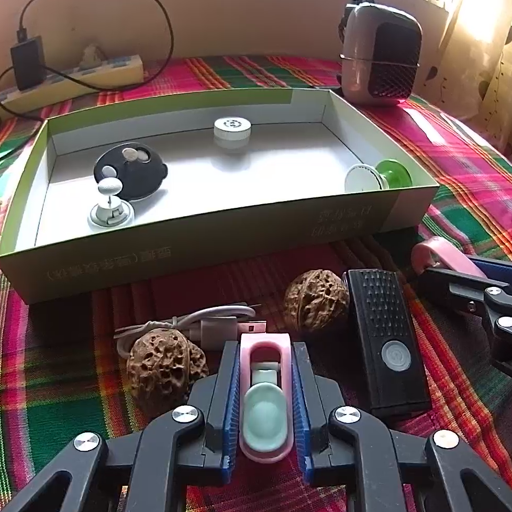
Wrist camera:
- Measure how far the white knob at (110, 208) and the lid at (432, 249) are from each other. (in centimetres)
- They're about 16.9 centimeters apart.
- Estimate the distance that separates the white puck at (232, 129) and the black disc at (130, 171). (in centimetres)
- They're about 8.1 centimeters apart.
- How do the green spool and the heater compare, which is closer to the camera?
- The nearer one is the green spool.
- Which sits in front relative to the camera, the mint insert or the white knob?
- The mint insert is in front.
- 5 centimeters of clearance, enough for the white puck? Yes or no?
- Yes
